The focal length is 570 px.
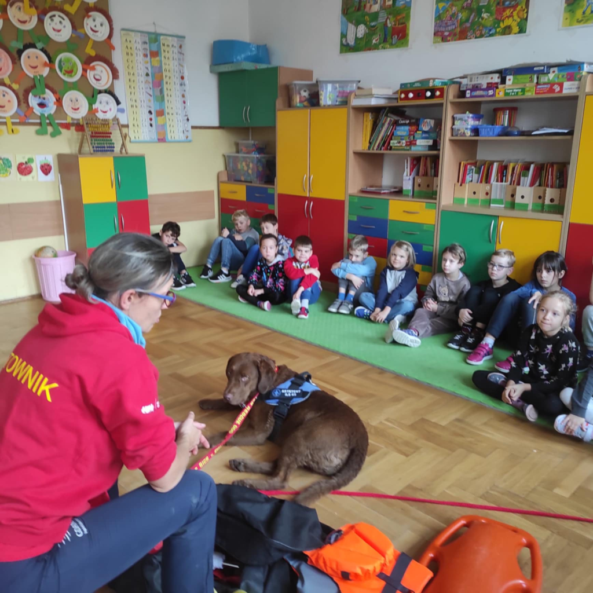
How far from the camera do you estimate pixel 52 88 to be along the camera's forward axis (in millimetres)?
4688

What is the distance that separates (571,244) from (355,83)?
2217 mm

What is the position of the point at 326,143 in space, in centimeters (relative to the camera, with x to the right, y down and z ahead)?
(26, -132, 487)

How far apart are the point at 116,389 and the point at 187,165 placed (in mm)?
4934

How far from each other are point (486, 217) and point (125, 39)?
3540mm

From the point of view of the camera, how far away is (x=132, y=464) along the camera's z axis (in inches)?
46.3

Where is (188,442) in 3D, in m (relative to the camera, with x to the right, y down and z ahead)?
(-0.26, 0.35, 1.36)

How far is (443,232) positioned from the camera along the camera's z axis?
423cm

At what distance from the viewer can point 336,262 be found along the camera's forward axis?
16.5 feet

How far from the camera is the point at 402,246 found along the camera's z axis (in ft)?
13.9

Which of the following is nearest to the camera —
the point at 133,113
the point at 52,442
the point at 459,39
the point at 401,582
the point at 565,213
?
the point at 52,442

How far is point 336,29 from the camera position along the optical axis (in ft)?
16.7

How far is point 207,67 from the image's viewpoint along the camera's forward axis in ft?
18.9

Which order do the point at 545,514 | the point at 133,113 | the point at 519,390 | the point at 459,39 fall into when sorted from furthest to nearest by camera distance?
the point at 133,113
the point at 459,39
the point at 519,390
the point at 545,514

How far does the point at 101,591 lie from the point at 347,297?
3.13 metres

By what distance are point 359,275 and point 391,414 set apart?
6.28 feet

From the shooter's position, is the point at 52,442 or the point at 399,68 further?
the point at 399,68

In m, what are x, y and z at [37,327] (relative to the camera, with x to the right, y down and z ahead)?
(-0.58, 0.07, 1.26)

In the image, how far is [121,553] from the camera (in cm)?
121

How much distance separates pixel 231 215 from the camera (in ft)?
19.6

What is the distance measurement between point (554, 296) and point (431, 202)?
5.67 feet

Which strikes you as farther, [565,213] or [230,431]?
[565,213]

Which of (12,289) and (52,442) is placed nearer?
(52,442)
